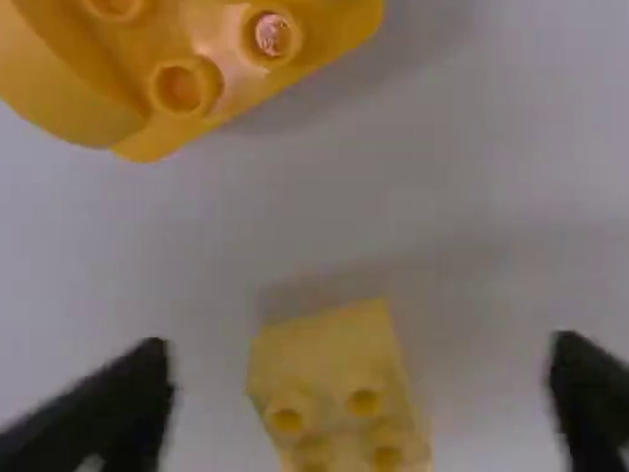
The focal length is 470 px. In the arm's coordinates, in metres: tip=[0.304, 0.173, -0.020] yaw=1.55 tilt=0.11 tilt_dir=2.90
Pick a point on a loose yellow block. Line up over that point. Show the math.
Loose yellow block: pixel (333, 358)
Where the gripper would land: (362, 361)
Gap right in the picture ≈ -0.006 m
Gap up in the picture ≈ 0.000 m
Picture right, in the arm's axes = (cos(yaw), sin(yaw)) = (cos(1.55), sin(1.55)) = (0.021, 1.000)
Picture up, in the arm's axes = (-sin(yaw), cos(yaw)) = (-1.000, 0.021)
Move = gap right × picture right + gap up × picture up = -0.006 × (0.021, 1.000) + 0.000 × (-1.000, 0.021) = (0.000, -0.006) m
Goal = tip + move = (0.304, 0.173) + (0.000, -0.006) = (0.304, 0.167) m
Distance to move = √(0.000² + (-0.006)²) = 0.006 m
Already lined up (within 0.02 m)? 0.006 < 0.02, so yes
